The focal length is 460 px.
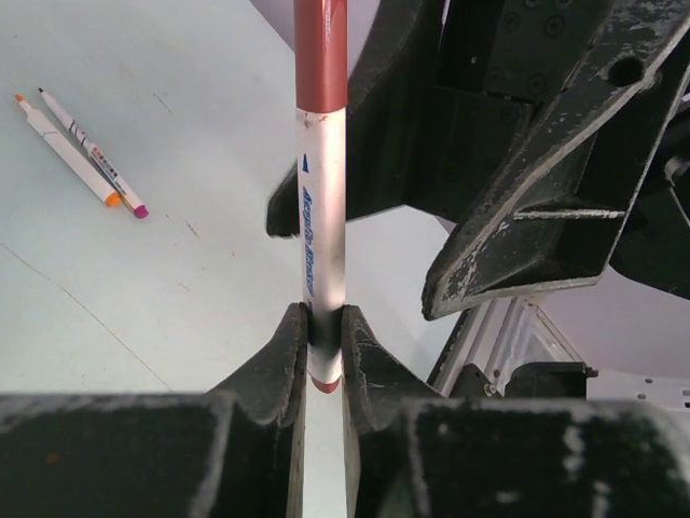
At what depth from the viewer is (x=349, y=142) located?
148 millimetres

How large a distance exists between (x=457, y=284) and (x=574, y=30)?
3.77 inches

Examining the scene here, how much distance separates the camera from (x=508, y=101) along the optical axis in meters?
0.16

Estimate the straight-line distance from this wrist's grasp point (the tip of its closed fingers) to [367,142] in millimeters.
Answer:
59

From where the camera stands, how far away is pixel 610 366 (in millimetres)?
685

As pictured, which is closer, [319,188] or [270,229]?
[319,188]

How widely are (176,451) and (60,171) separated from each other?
390 millimetres

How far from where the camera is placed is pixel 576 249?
0.15m

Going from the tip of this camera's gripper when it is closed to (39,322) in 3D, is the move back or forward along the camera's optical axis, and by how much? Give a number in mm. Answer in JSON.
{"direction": "forward", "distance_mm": 148}

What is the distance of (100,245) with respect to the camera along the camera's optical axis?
0.34 meters

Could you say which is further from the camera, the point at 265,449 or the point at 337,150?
the point at 337,150

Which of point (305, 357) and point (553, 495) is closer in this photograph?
point (553, 495)

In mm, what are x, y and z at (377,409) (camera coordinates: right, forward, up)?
(5, 70, -23)

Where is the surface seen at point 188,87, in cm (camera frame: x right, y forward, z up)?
(-16.2, 47.3, 17.6)

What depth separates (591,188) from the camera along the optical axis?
147 millimetres

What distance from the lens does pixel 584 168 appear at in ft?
0.48

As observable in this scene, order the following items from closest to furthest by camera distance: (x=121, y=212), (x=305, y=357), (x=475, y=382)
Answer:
(x=305, y=357)
(x=121, y=212)
(x=475, y=382)

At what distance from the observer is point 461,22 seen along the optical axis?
6.59 inches

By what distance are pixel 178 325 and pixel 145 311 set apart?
0.03 m

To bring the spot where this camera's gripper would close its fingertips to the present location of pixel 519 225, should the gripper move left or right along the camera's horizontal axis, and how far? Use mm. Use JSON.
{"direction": "right", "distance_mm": 53}

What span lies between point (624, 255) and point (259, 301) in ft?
0.93

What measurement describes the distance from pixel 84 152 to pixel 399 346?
34.5cm

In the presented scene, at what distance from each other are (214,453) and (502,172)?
0.344 feet

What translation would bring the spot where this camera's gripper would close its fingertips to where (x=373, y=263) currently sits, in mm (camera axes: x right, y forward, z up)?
(38, 375, 13)

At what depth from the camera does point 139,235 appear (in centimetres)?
36.8

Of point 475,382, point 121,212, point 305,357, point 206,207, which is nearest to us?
point 305,357

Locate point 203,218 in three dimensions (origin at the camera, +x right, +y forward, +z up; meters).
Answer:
(-0.127, 0.412, 0.036)
